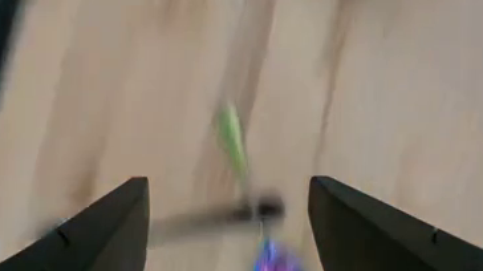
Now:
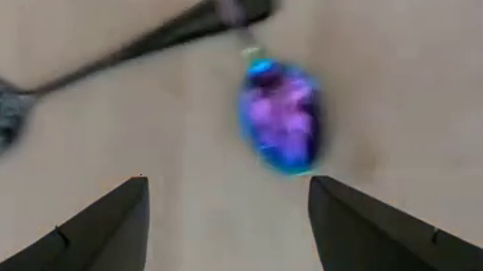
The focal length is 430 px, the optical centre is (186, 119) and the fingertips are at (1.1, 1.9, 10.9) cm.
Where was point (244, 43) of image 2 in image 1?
[260, 230]
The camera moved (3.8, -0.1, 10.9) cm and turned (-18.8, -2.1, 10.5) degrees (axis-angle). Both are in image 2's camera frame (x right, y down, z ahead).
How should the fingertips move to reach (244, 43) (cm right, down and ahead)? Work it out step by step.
In image 1: (260, 230)
Lens distortion: small
Without the rotation = (260, 230) rotated by (18.8, 2.1, -10.5) degrees = (280, 71)
Parallax in x = 280 - 244 = 36 px
Pixels from centre = 280 - 186 = 94 px
Depth = (focal length * move right - pixels from centre * move ahead) / parallax = (430 * 3.8 - 94 * 10.9) / 36 = (1634 - 1024.6) / 36 = 609.4 / 36 = 16.9 cm
Right of the camera = (x - centre x) * depth / focal length = (244 - 186) * 16.9 / 430 = 2.3 cm
Down from the camera = (y - centre y) * depth / focal length = (43 - 119) * 16.9 / 430 = -3.0 cm
From the fingertips = (right, down, depth) - fingertips = (2.3, -3.0, 16.9) - (1.1, 1.9, 10.9) = (1.2, -4.9, 6.0) cm
Would the fingertips close on that exact spot? no
